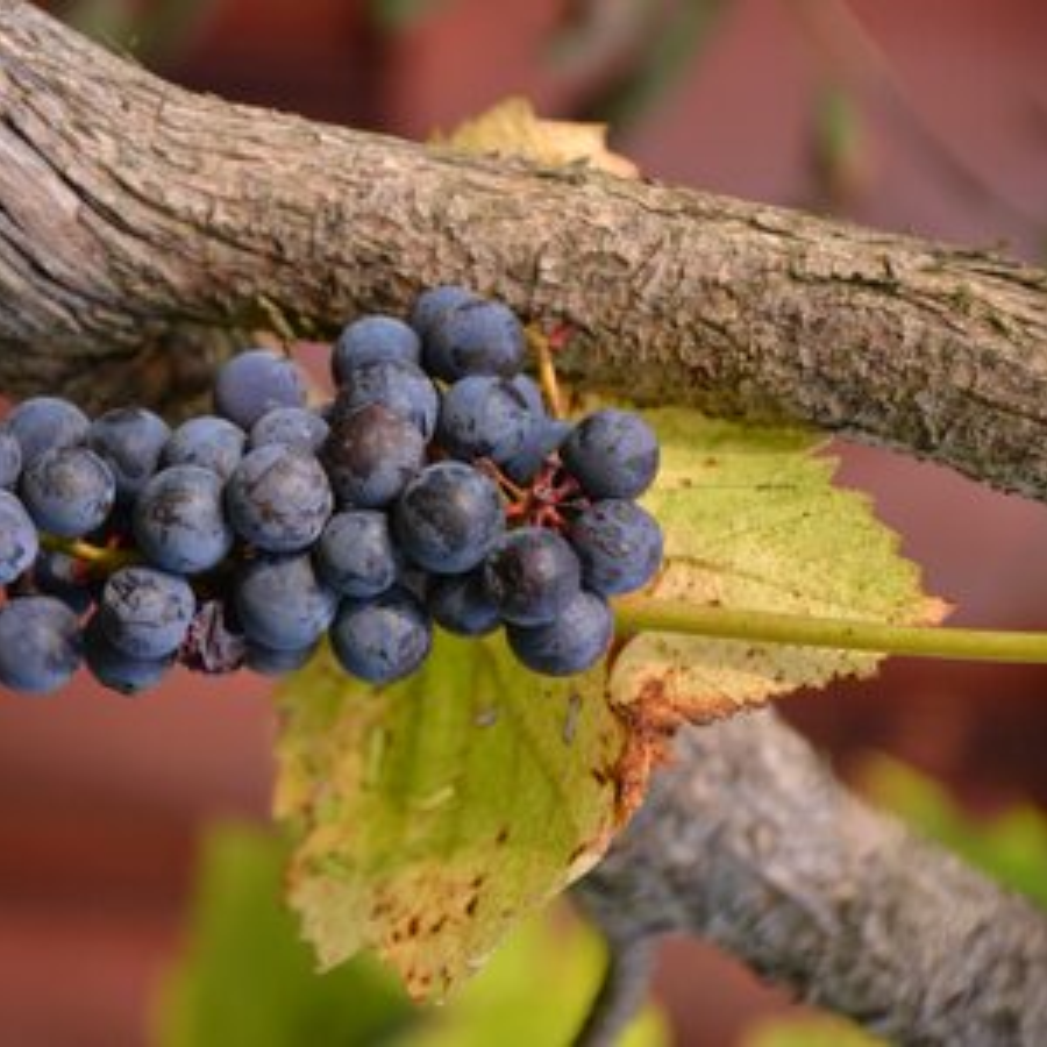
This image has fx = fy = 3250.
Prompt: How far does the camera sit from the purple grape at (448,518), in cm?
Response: 40.5

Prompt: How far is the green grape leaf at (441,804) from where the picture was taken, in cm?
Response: 48.5

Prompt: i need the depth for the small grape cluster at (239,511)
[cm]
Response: 40.7

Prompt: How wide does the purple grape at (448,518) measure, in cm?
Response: 1.4

